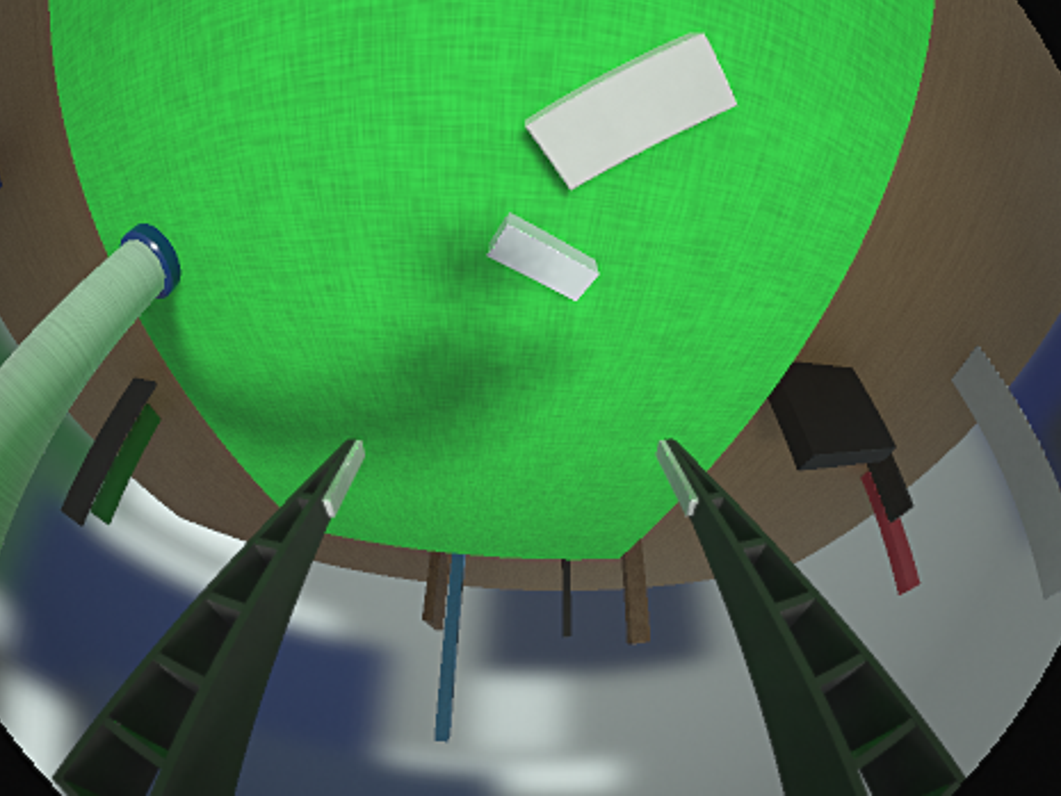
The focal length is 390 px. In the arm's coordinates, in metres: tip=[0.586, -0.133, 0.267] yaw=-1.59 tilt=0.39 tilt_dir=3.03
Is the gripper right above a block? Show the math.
Block: at (541, 256)
Where the gripper would land: (521, 181)
Gap right in the image ~ 0.016 m
Gap up in the image ~ -0.050 m
Image right, in the arm's axes = (cos(yaw), sin(yaw)) = (cos(-1.59), sin(-1.59)) = (-0.019, -1.000)
Image up, in the arm's axes = (-sin(yaw), cos(yaw)) = (1.000, -0.019)
Move = gap right * image right + gap up * image up = 0.016 * (-0.019, -1.000) + (-0.050) * (1.000, -0.019) = (-0.050, -0.015) m
Target = tip + move = (0.586, -0.133) + (-0.050, -0.015) = (0.536, -0.148) m
Distance to move = sqrt((-0.050)**2 + (-0.015)**2) = 0.052 m
Lined up (within 0.02 m)? 0.052 >= 0.02, so no
